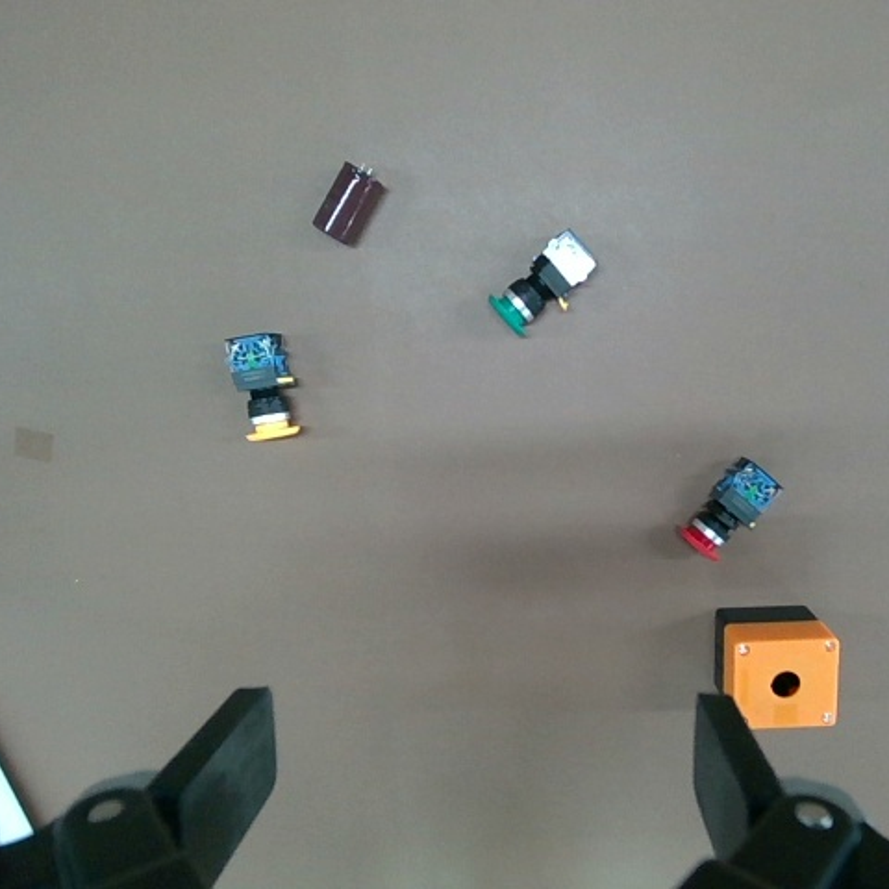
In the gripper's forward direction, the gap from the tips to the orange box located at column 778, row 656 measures 345 millimetres.
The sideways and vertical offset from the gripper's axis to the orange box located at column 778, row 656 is 190 millimetres right and 135 millimetres down.
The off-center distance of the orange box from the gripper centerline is 190 millimetres right.
